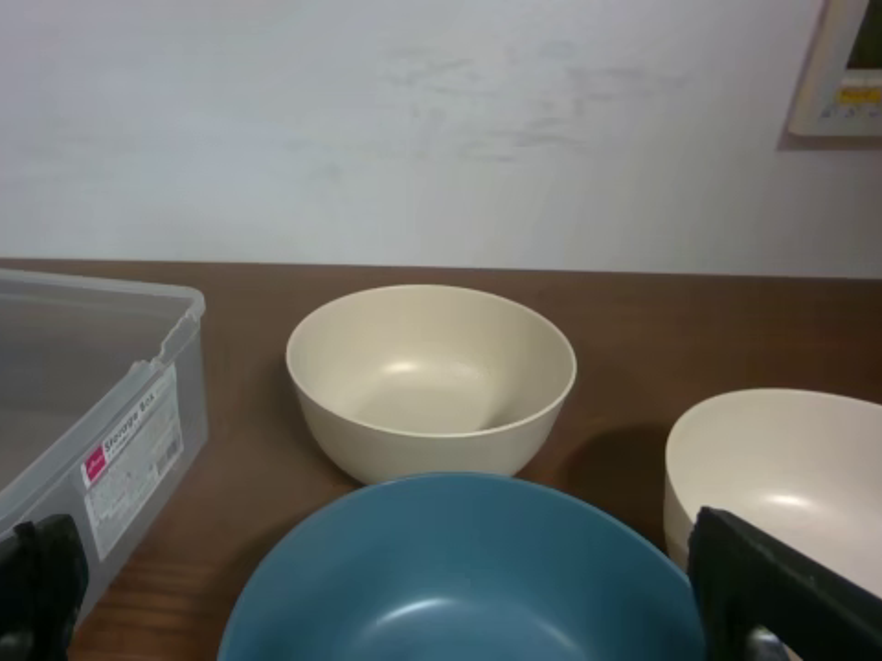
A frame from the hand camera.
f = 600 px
Operator: Tell me whether the label at pixel (x=125, y=467) sits left of the fingers. True or false?
Robot: true
Operator: Would you need to slide right to line up with the blue bowl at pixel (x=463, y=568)? True or false?
Robot: true
Operator: What about the container at pixel (x=43, y=364), within 200 millimeters of the jaw tips? True or false?
Robot: false
Operator: Gripper-frame vertical error to the blue bowl? Answer in millimetres.
Robot: down: 135 millimeters
